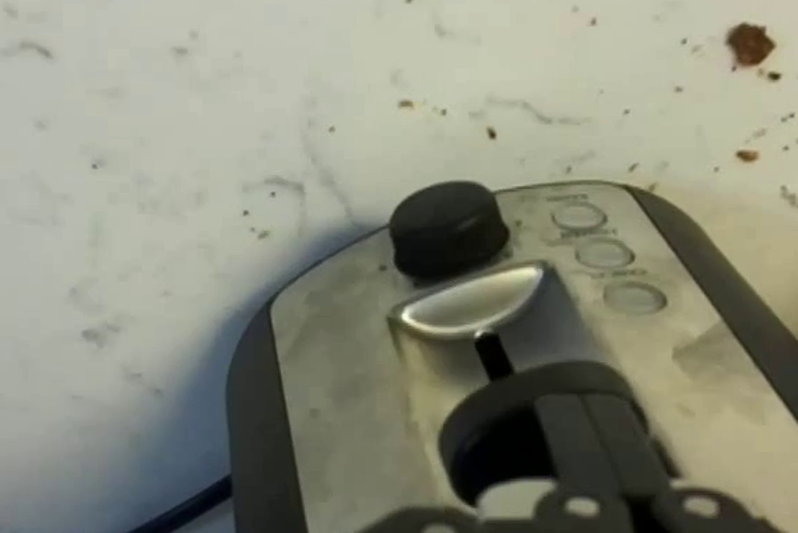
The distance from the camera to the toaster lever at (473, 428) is 20.0 cm.
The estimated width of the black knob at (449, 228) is 2.8 cm.
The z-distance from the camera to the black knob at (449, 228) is 24.2 cm.
